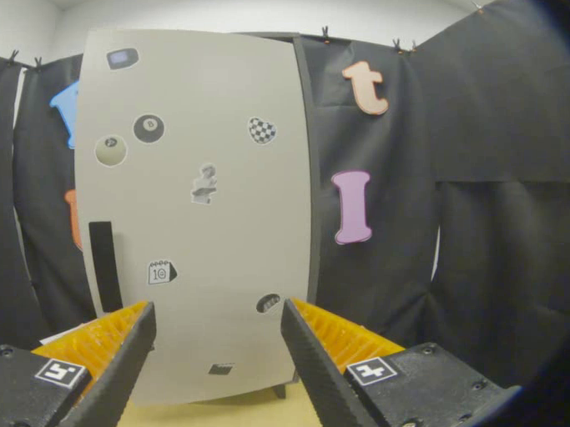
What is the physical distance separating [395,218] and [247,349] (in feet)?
2.613

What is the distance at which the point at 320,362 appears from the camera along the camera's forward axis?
0.298ft

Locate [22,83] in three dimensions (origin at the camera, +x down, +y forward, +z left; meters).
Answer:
(-0.673, 0.598, 1.104)

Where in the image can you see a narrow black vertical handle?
[104,266]

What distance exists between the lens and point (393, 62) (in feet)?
2.930

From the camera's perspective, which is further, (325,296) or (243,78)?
(325,296)

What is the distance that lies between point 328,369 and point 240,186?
0.850 feet

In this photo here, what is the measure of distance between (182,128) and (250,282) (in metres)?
0.227

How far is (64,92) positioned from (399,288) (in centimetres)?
163.9

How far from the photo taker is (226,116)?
29.2cm

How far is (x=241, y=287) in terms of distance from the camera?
32.2 cm

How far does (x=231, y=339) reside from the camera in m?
0.323

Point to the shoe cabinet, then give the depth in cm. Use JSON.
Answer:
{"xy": [204, 229], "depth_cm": 29.2}

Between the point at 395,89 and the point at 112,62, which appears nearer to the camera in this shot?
the point at 112,62

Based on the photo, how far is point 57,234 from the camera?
0.739 metres

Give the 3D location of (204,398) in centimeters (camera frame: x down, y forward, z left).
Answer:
(34.6, 31.7, 9.8)

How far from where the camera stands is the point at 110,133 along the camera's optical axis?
22.2cm

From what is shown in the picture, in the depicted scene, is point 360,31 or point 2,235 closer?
point 2,235

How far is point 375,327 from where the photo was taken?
3.279 feet
